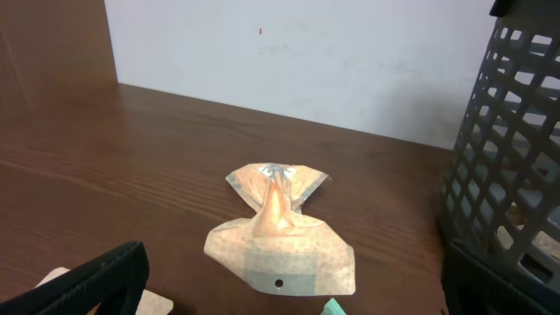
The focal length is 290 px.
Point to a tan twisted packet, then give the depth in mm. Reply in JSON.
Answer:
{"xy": [280, 235], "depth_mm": 272}

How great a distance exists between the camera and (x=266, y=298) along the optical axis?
0.855 ft

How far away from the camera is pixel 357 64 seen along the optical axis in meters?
0.54

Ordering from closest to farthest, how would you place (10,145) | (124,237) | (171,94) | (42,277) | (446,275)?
(446,275), (42,277), (124,237), (10,145), (171,94)

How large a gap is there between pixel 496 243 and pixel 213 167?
1.142ft

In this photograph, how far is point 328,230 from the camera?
0.934 ft

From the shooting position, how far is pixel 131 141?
46.6 centimetres

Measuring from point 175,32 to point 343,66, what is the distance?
358 millimetres

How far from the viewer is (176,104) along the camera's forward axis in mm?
612

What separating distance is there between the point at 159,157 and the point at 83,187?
108 mm

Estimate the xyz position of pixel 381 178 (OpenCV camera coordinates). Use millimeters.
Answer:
(159, 34, 457)

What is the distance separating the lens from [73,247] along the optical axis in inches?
11.15

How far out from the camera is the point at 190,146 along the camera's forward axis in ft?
1.55

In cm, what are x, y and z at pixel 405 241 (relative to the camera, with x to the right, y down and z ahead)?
(15.0, 10.2, 34.3)

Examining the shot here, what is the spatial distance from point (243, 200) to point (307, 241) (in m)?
0.13

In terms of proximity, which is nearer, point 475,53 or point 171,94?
point 475,53

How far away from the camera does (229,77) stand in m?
0.62

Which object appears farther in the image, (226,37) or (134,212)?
(226,37)
